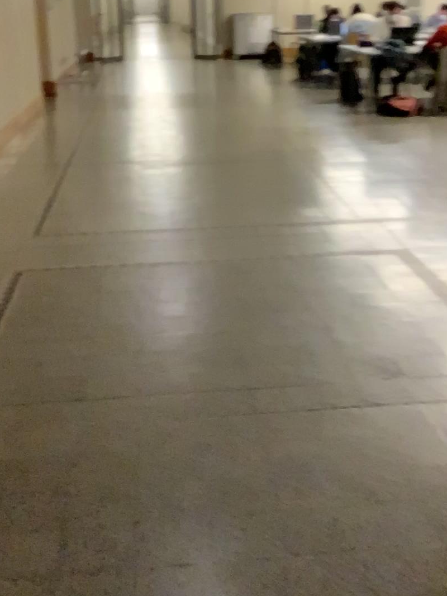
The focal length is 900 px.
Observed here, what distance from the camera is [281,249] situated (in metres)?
4.94

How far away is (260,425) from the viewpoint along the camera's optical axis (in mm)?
3034

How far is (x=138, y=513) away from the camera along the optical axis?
8.39ft

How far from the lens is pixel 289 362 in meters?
3.52

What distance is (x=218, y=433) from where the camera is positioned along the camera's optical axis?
9.79 ft

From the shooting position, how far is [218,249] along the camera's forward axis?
496 centimetres

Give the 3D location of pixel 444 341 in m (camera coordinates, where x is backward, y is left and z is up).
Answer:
(-3.66, -0.90, -0.18)

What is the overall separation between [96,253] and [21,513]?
250 cm

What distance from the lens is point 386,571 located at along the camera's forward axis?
229 centimetres

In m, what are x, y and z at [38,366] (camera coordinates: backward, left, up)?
(-3.53, 0.72, -0.26)

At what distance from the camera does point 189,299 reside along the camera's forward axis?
4228 mm

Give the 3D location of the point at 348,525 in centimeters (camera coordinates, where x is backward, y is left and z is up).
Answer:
(-248, -34, -61)

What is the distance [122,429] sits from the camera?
3029 mm
